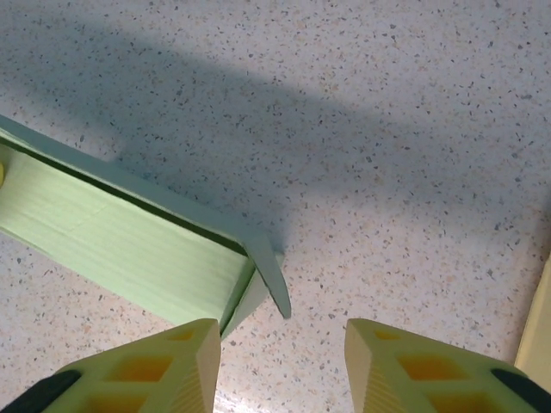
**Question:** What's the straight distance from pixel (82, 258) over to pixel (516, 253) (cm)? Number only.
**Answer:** 25.8

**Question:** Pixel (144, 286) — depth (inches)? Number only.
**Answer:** 5.4

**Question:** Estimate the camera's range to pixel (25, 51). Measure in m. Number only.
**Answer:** 0.280

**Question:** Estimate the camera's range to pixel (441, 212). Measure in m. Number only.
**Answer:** 0.233

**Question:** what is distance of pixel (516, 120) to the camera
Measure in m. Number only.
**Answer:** 0.237

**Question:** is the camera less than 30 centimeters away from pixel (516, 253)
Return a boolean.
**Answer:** True

